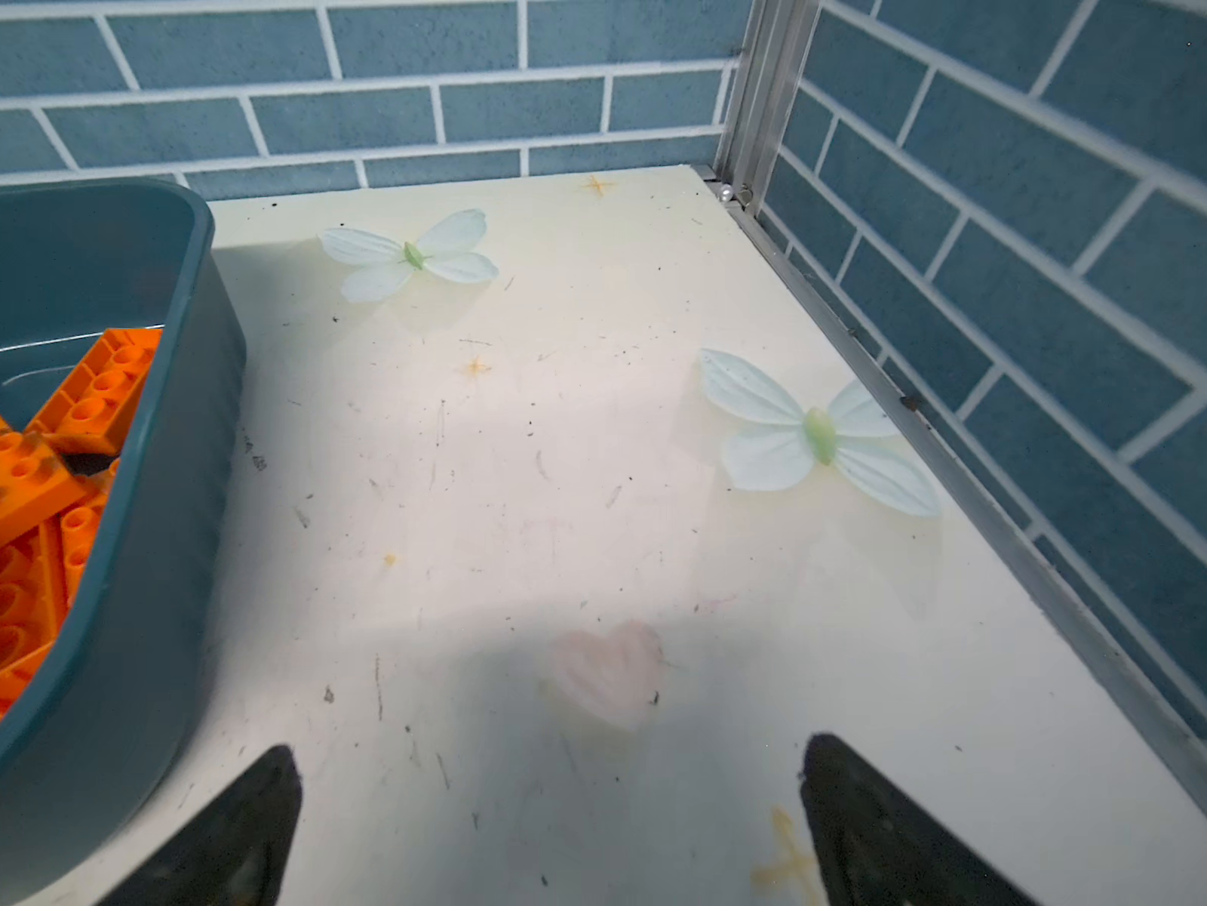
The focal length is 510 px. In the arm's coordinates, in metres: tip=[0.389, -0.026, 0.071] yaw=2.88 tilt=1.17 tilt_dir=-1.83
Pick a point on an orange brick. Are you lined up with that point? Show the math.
Orange brick: at (87, 413)
Where the gripper would land if lowered straight down: (540, 820)
Gap right in the image: about -0.188 m
Gap up in the image: about 0.133 m
Image right, in the arm's axes = (cos(yaw), sin(yaw)) = (cos(2.88), sin(2.88)) = (-0.966, 0.259)
Image up, in the arm's axes = (-sin(yaw), cos(yaw)) = (-0.259, -0.966)
Move = gap right * image right + gap up * image up = -0.188 * (-0.966, 0.259) + 0.133 * (-0.259, -0.966) = (0.147, -0.177) m
Goal = tip + move = (0.389, -0.026) + (0.147, -0.177) = (0.536, -0.203) m
Distance to move = sqrt(0.147^2 + (-0.177)^2) = 0.230 m
Lined up (within 0.02 m)? 0.230 >= 0.02, so no
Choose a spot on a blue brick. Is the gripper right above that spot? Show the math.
Blue brick: at (389, 39)
Where the gripper would land if lowered straight down: (540, 820)
Gap right in the image: about -0.098 m
Gap up in the image: about 0.392 m
Image right, in the arm's axes = (cos(yaw), sin(yaw)) = (cos(2.88), sin(2.88)) = (-0.966, 0.259)
Image up, in the arm's axes = (-sin(yaw), cos(yaw)) = (-0.259, -0.966)
Move = gap right * image right + gap up * image up = -0.098 * (-0.966, 0.259) + 0.392 * (-0.259, -0.966) = (-0.007, -0.404) m
Goal = tip + move = (0.389, -0.026) + (-0.007, -0.404) = (0.382, -0.430) m
Distance to move = sqrt((-0.007)^2 + (-0.404)^2) = 0.404 m
Lined up (within 0.02 m)? 0.404 >= 0.02, so no
